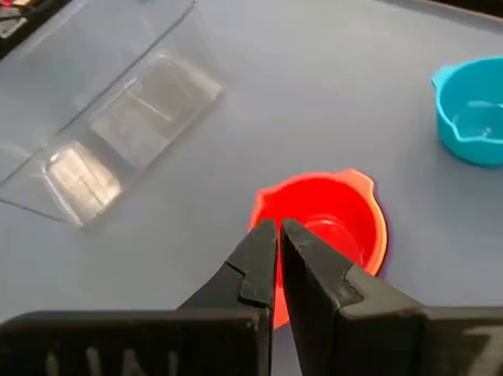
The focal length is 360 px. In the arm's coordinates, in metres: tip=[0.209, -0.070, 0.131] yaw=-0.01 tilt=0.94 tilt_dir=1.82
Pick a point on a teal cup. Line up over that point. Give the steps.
Teal cup: at (498, 105)
Going straight down, the gripper lands at: (342, 315)
Offset right in the image ~ 0.128 m
Offset up in the image ~ 0.133 m
Image right, in the arm's axes = (cos(yaw), sin(yaw)) = (cos(-0.01), sin(-0.01)) = (1.000, -0.010)
Image up, in the arm's axes = (-sin(yaw), cos(yaw)) = (0.010, 1.000)
Move = offset right * image right + offset up * image up = 0.128 * (1.000, -0.010) + 0.133 * (0.010, 1.000) = (0.129, 0.132) m
New position = tip + move = (0.209, -0.070) + (0.129, 0.132) = (0.338, 0.062) m
Length of the move = sqrt(0.129**2 + 0.132**2) = 0.185 m
Lined up to begin with (within 0.02 m)? 0.185 >= 0.02, so no
